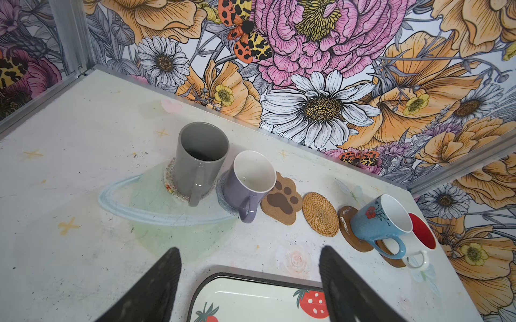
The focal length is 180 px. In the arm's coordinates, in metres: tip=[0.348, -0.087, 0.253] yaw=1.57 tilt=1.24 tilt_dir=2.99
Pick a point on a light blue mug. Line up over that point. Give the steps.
Light blue mug: at (382, 220)
Where the gripper would land: (182, 308)
Error right in the image ≈ 0.364 m
Error up in the image ≈ 0.135 m
Image right, in the arm's axes = (cos(yaw), sin(yaw)) = (cos(1.57), sin(1.57)) = (0.001, 1.000)
Image up, in the arm's axes = (-sin(yaw), cos(yaw)) = (-1.000, 0.001)
Move = error right × image right + error up × image up = 0.364 × (0.001, 1.000) + 0.135 × (-1.000, 0.001) = (-0.135, 0.364) m
New position = tip + move = (0.348, -0.087) + (-0.135, 0.364) = (0.213, 0.277) m
Distance to move = √((-0.135)² + 0.364²) = 0.388 m
Lined up before moving (within 0.02 m)? 0.388 ≥ 0.02, so no
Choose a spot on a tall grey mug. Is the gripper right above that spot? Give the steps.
Tall grey mug: at (203, 142)
Where the gripper would land: (182, 308)
Error right in the image ≈ -0.027 m, after correcting for the viewing angle (in raw pixels, the point is right of the landing spot)
Error up in the image ≈ 0.219 m
Image right, in the arm's axes = (cos(yaw), sin(yaw)) = (cos(1.57), sin(1.57)) = (0.001, 1.000)
Image up, in the arm's axes = (-sin(yaw), cos(yaw)) = (-1.000, 0.001)
Move = error right × image right + error up × image up = -0.027 × (0.001, 1.000) + 0.219 × (-1.000, 0.001) = (-0.219, -0.027) m
New position = tip + move = (0.348, -0.087) + (-0.219, -0.027) = (0.129, -0.114) m
Distance to move = √((-0.219)² + (-0.027)²) = 0.221 m
Lined up (within 0.02 m)? 0.221 ≥ 0.02, so no
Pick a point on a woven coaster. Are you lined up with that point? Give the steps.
Woven coaster: at (319, 212)
Where the gripper would land: (182, 308)
Error right in the image ≈ 0.292 m
Error up in the image ≈ 0.182 m
Image right, in the arm's axes = (cos(yaw), sin(yaw)) = (cos(1.57), sin(1.57)) = (0.001, 1.000)
Image up, in the arm's axes = (-sin(yaw), cos(yaw)) = (-1.000, 0.001)
Move = error right × image right + error up × image up = 0.292 × (0.001, 1.000) + 0.182 × (-1.000, 0.001) = (-0.182, 0.292) m
New position = tip + move = (0.348, -0.087) + (-0.182, 0.292) = (0.166, 0.205) m
Distance to move = √((-0.182)² + 0.292²) = 0.344 m
Lined up (within 0.02 m)? 0.344 ≥ 0.02, so no
